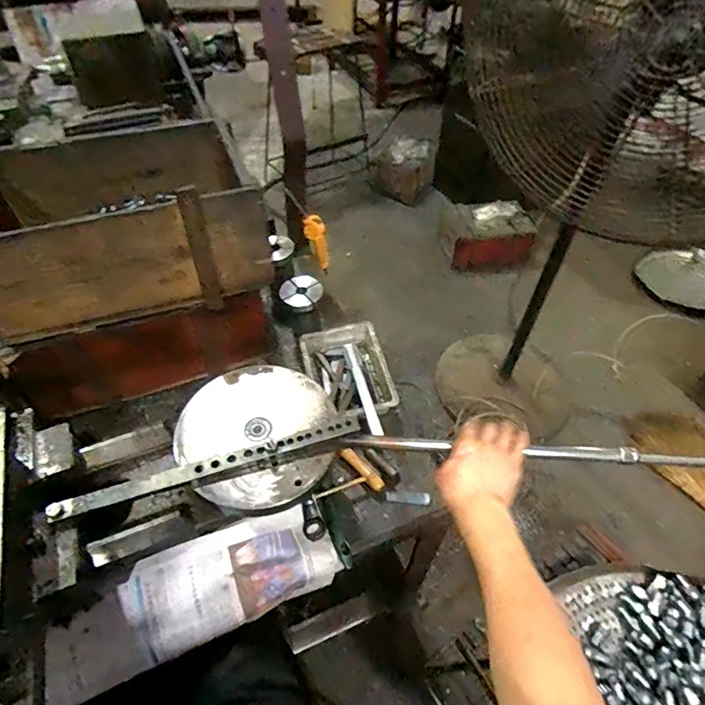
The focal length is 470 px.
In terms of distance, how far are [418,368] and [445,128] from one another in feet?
4.78

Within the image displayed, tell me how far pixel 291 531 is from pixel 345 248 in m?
1.87

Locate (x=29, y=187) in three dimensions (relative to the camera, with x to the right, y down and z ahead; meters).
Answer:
(-0.527, -0.269, 0.765)

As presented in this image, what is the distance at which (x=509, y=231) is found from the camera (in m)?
2.09

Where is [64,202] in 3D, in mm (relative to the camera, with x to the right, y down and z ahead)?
(-494, -259, 806)

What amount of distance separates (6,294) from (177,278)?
0.619 feet

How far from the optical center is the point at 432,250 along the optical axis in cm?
233.6

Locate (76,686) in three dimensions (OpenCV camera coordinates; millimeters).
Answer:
(-310, 374, 526)

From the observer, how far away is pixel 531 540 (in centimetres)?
132.1

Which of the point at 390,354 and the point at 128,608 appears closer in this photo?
the point at 128,608

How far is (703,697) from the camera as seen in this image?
0.49 meters

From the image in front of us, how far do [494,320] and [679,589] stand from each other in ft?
5.39

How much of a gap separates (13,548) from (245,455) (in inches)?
9.42

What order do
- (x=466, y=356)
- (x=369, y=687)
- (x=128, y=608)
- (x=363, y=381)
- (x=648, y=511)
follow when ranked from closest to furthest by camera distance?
(x=128, y=608)
(x=363, y=381)
(x=369, y=687)
(x=648, y=511)
(x=466, y=356)

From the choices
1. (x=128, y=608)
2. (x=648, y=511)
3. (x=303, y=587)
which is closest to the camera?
(x=128, y=608)

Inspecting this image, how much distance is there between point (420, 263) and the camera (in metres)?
2.33

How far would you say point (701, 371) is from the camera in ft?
5.38

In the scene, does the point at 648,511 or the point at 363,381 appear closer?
the point at 363,381

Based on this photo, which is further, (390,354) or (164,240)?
(390,354)

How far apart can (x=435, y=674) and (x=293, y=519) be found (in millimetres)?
482

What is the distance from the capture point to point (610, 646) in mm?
592

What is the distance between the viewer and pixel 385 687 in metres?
1.13

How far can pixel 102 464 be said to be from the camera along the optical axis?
555 mm
